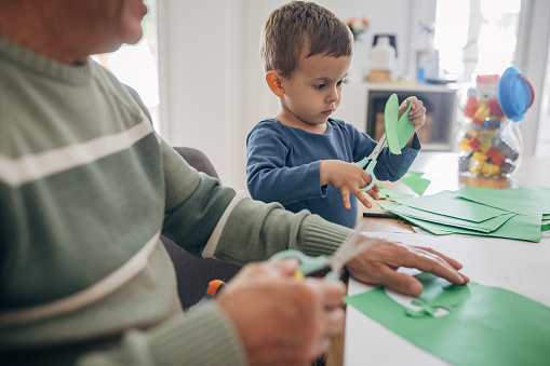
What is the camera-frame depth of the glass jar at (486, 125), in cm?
135.4
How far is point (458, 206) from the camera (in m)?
1.006
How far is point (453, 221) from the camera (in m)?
0.911
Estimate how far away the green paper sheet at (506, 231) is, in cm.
86.0
